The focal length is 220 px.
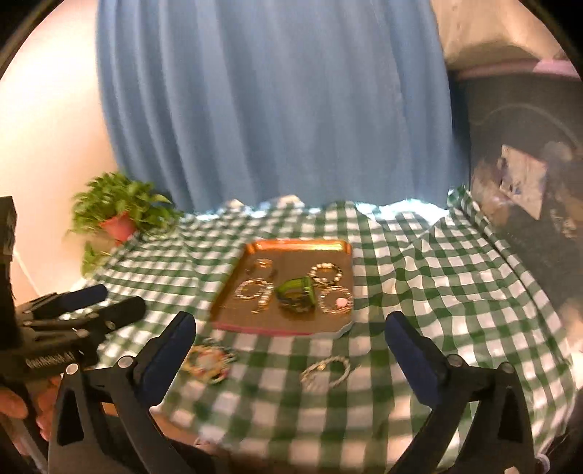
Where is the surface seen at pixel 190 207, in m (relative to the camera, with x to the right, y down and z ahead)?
(-0.380, -0.154, 0.785)

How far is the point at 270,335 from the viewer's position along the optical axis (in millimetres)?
332

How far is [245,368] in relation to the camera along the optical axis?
28.8cm

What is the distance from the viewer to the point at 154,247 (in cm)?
65.7

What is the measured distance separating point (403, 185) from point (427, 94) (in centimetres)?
26.8

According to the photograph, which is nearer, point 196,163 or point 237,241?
point 237,241

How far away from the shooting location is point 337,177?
59.6 centimetres

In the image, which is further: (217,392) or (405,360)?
(217,392)

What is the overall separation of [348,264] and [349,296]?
99mm

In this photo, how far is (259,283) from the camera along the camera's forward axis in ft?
1.457

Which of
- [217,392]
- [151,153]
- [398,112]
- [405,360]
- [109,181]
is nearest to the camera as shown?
[405,360]

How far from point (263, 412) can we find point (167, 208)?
76.5 centimetres

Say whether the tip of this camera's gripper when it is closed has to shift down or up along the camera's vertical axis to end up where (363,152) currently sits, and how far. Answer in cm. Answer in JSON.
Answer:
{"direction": "up", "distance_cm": 28.6}

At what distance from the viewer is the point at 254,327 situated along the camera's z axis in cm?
33.2

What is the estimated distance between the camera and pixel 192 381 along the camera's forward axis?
0.890ft

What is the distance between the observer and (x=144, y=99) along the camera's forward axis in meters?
0.526

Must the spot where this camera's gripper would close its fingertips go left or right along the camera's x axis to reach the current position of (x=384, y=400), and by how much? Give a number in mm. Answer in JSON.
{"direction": "right", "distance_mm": 112}

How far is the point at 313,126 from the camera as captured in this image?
0.523 meters

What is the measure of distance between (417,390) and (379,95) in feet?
1.918

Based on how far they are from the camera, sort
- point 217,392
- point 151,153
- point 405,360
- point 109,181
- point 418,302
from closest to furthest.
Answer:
point 405,360 < point 217,392 < point 418,302 < point 109,181 < point 151,153

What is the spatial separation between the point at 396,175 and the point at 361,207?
0.145 meters

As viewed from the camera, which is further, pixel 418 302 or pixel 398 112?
pixel 398 112

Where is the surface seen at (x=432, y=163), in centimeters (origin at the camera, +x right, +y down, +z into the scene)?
(38.2, -22.7, 48.6)

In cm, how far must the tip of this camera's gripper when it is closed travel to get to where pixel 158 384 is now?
8.6

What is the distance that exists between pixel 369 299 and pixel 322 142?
0.414 metres

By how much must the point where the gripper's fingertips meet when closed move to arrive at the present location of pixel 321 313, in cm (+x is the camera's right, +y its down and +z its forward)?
(5.1, 7.1, 22.8)

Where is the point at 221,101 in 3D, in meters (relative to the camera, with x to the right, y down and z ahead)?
(-0.210, -0.443, 0.551)
